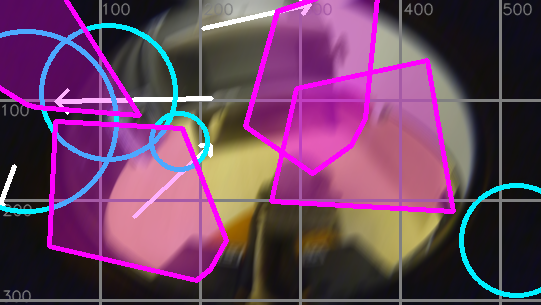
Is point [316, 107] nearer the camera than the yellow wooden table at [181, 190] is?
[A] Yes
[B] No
[B]
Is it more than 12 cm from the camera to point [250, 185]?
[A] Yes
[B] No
[A]
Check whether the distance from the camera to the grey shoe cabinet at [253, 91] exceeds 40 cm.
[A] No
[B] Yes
[A]
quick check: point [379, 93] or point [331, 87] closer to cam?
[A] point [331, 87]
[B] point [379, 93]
[B]
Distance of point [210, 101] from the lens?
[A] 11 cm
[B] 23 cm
[B]
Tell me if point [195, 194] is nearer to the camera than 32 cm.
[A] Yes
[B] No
[A]
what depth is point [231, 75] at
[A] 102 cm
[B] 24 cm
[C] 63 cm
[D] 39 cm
[D]
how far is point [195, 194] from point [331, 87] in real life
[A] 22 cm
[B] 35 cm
[B]
